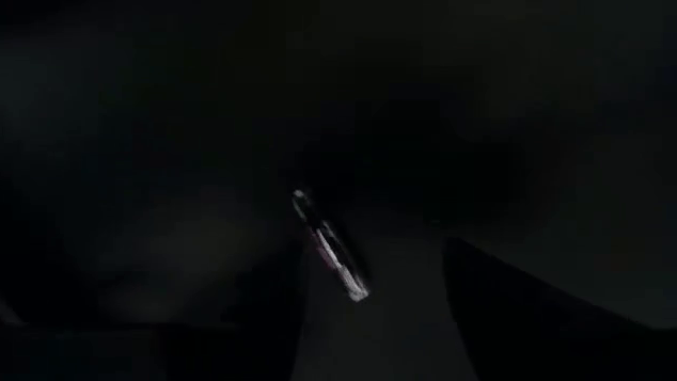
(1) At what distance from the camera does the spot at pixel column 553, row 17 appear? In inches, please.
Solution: 3.9in
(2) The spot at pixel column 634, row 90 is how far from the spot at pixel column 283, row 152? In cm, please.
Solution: 11.1cm
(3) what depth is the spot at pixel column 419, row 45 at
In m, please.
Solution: 0.106m
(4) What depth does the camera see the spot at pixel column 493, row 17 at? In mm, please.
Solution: 102mm
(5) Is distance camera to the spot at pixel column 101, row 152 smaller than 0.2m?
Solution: yes
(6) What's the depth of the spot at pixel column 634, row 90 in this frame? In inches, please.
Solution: 4.1in
